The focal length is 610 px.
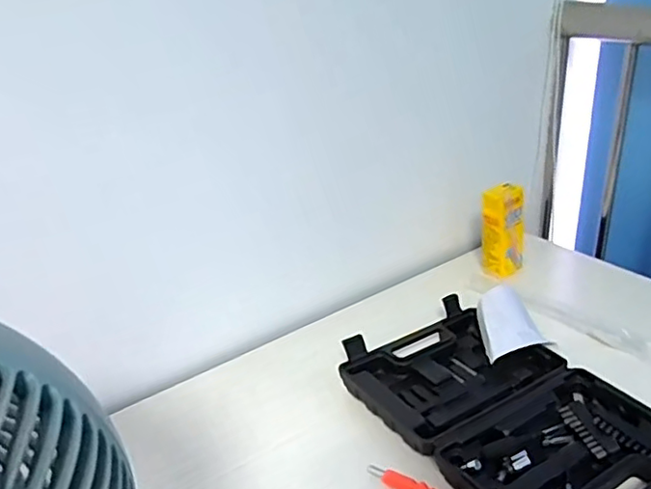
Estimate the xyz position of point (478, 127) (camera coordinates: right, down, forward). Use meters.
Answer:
(0.262, -0.194, 1.037)

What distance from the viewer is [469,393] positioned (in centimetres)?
65.5

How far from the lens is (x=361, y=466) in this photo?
57.7 centimetres

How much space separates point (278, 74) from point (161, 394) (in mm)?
515

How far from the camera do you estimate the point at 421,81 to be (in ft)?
3.305

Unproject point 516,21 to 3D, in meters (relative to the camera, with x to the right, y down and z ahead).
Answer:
(0.305, -0.347, 0.979)

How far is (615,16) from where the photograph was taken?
3.298ft

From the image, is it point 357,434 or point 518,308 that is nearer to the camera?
point 357,434

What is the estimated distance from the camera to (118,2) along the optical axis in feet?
3.102

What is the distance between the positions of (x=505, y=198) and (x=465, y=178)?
0.573 feet

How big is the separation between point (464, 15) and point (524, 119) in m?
0.189

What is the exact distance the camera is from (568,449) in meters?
0.538

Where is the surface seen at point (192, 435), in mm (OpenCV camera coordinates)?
(-140, 209, 674)

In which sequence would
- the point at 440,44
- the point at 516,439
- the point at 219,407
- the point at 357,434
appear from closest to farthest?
1. the point at 516,439
2. the point at 357,434
3. the point at 219,407
4. the point at 440,44

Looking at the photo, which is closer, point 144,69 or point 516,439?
point 516,439

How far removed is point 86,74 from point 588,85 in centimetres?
80.1

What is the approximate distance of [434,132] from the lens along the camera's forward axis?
1.029 metres

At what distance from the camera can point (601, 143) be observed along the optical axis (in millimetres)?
1045

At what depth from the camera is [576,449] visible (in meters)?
0.538

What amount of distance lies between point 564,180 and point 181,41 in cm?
72.6

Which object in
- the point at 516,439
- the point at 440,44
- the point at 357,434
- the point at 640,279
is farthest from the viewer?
the point at 440,44

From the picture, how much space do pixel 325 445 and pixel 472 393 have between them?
17.1 cm

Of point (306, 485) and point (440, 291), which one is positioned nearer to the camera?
point (306, 485)
